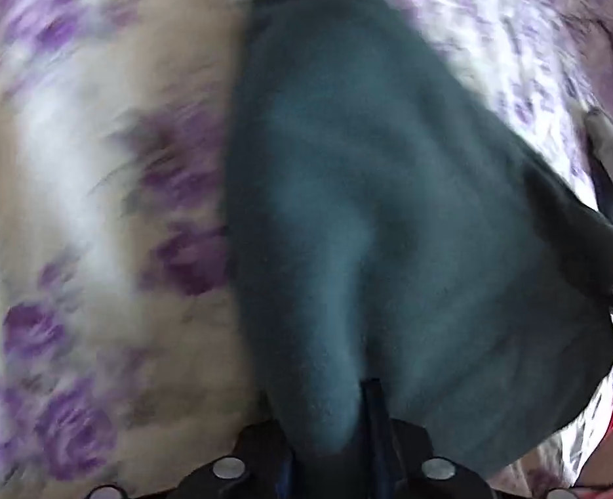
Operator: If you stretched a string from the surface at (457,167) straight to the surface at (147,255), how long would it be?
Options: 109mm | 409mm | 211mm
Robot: 109mm
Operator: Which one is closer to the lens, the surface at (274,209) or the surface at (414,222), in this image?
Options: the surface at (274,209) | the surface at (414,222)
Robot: the surface at (274,209)
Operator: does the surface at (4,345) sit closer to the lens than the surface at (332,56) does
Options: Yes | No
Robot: Yes
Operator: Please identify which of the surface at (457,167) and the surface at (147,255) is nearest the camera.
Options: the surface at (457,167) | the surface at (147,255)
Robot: the surface at (147,255)
